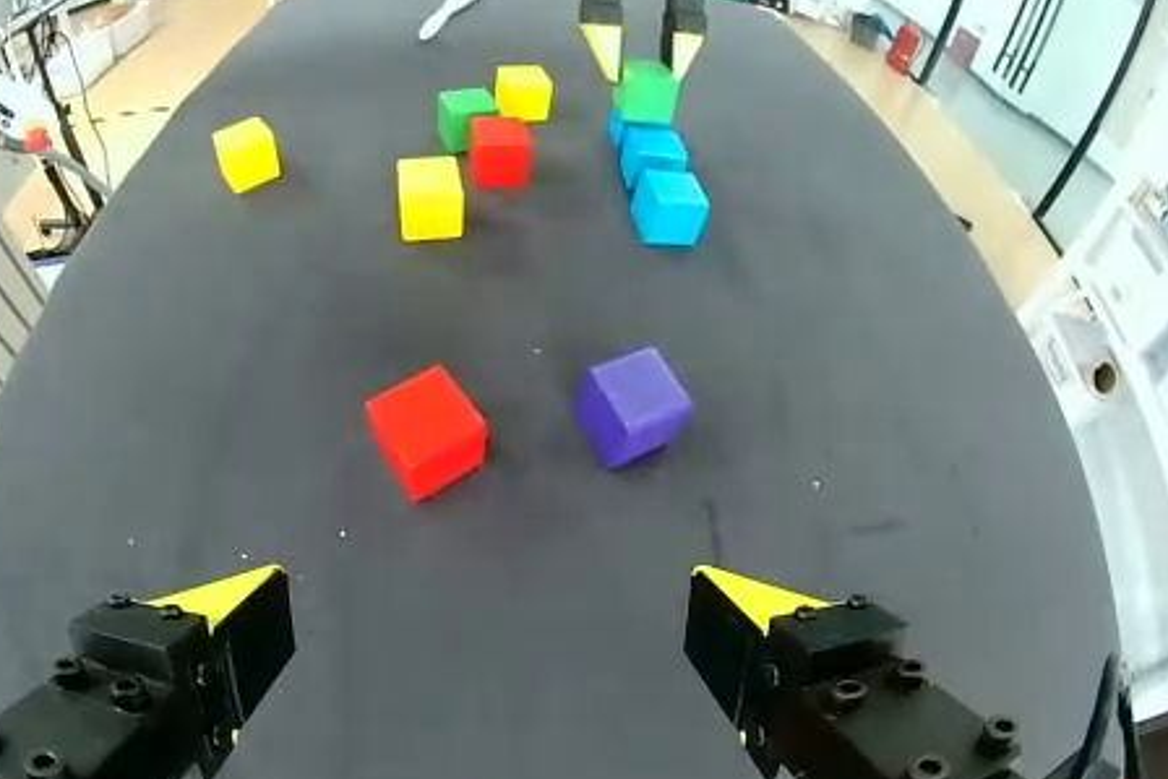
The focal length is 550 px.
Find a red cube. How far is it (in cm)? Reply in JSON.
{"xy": [426, 425], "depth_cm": 17.7}
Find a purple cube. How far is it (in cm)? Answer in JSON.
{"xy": [634, 402], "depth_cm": 18.7}
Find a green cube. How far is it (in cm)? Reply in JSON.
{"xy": [467, 102], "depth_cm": 29.7}
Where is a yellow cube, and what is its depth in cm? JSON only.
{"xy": [431, 186], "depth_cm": 24.6}
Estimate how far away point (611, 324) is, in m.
0.246
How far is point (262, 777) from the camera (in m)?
0.133
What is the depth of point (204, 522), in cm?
18.1
